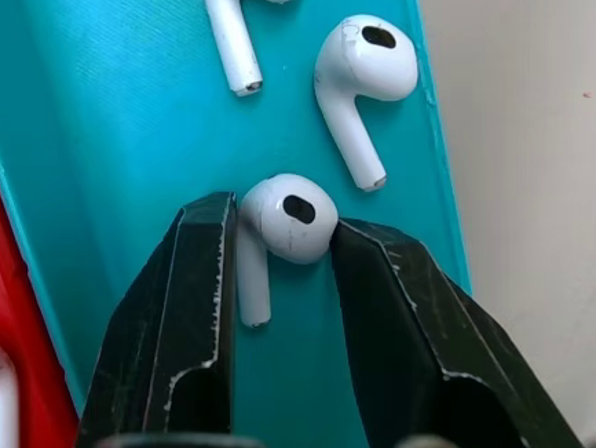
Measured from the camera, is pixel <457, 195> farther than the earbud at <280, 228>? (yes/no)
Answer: Yes.
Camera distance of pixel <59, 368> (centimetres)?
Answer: 10.1
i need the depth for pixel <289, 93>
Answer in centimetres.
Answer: 10.3
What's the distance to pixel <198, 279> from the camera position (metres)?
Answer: 0.068
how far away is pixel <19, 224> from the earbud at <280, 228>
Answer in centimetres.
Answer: 4.2
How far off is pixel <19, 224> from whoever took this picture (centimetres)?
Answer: 8.0
